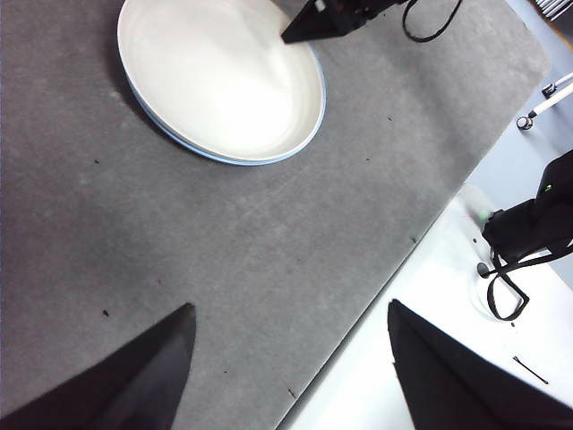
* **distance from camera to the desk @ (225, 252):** 36 centimetres
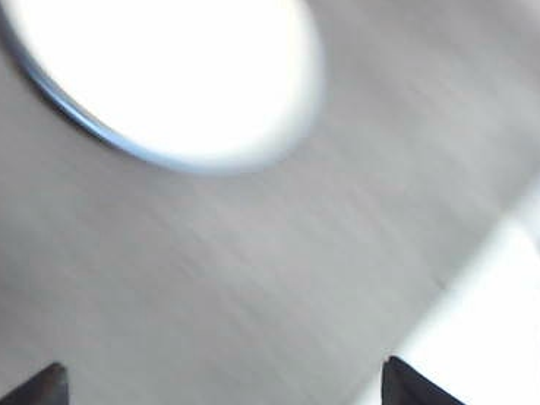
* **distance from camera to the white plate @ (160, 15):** 43 centimetres
